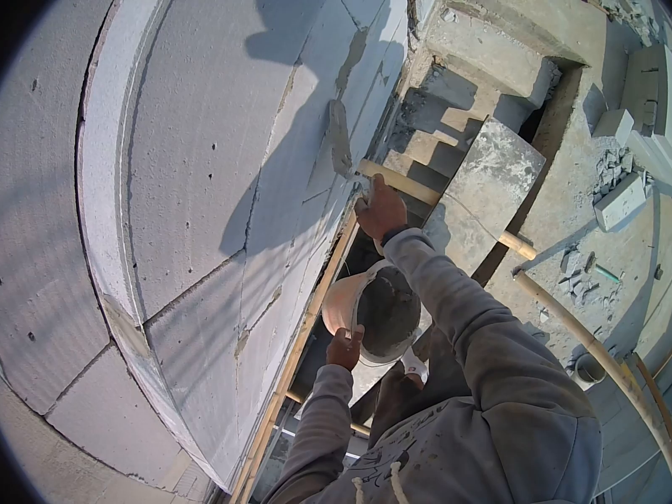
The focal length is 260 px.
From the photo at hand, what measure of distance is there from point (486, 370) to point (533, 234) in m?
1.091

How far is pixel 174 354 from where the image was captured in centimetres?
24.5

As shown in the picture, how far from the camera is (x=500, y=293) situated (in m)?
1.125

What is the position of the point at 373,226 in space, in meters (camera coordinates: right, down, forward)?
(0.060, -0.042, 0.417)

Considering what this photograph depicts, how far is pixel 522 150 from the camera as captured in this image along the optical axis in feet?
2.484

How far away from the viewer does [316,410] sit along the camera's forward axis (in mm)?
392

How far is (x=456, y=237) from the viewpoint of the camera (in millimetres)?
972

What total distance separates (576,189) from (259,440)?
2.074 m

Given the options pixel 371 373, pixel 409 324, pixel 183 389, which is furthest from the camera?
pixel 371 373

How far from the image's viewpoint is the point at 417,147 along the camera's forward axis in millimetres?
1801

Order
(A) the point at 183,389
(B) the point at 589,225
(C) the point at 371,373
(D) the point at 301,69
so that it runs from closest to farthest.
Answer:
(D) the point at 301,69 → (A) the point at 183,389 → (B) the point at 589,225 → (C) the point at 371,373

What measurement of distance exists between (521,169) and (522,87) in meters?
0.651

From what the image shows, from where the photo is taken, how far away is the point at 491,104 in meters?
1.166

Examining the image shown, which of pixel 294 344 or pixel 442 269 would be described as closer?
pixel 442 269

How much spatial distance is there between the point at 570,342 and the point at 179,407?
6.497 feet

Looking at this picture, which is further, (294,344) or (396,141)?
(396,141)

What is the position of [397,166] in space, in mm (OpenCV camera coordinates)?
(521, -735, 2097)

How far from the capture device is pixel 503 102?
3.794ft

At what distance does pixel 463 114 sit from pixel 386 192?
4.898 feet

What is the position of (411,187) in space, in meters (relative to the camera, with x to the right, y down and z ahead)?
(0.297, -0.262, 0.985)

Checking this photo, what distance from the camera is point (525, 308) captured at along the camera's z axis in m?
1.092

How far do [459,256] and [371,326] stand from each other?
50.2 cm

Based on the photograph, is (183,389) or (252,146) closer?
(252,146)
